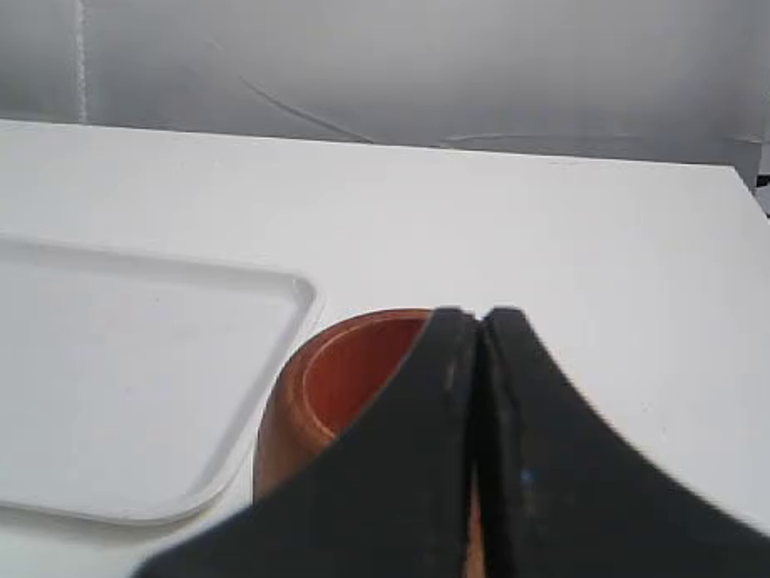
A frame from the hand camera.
Determine the left-right offset of the tray located at (89, 381) from the fingertips. Use a full sentence.
=> Relative to the jaws, the side-to-side position of the tray located at (89, 381) is 0.189 metres left.
would 0.4 metres of forward travel leave the gripper short of the tray located at (89, 381)
=> no
